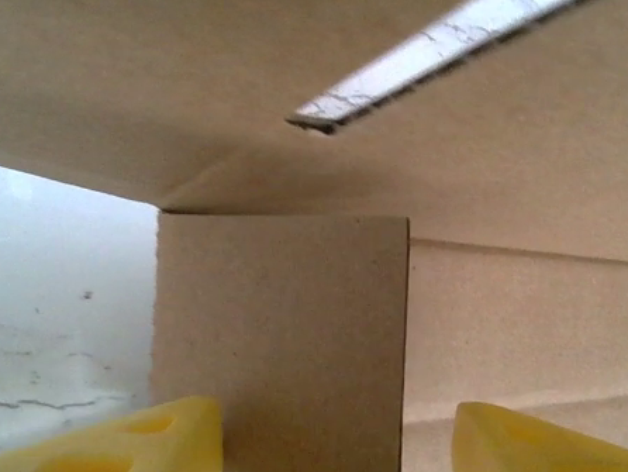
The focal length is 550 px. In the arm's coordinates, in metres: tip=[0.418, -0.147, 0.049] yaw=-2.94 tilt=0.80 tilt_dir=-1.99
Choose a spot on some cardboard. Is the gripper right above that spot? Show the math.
Cardboard: at (282, 309)
Where the gripper would land: (340, 428)
Error right in the picture ≈ -0.011 m
Error up in the picture ≈ 0.020 m
Picture right, in the arm's axes = (cos(yaw), sin(yaw)) = (cos(-2.94), sin(-2.94)) = (-0.980, -0.200)
Picture up, in the arm's axes = (-sin(yaw), cos(yaw)) = (0.200, -0.980)
Move = error right × picture right + error up × picture up = -0.011 × (-0.980, -0.200) + 0.020 × (0.200, -0.980) = (0.015, -0.017) m
New position = tip + move = (0.418, -0.147) + (0.015, -0.017) = (0.433, -0.164) m
Distance to move = √(0.015² + (-0.017)²) = 0.023 m
Lined up (within 0.02 m)? 0.023 ≥ 0.02, so no
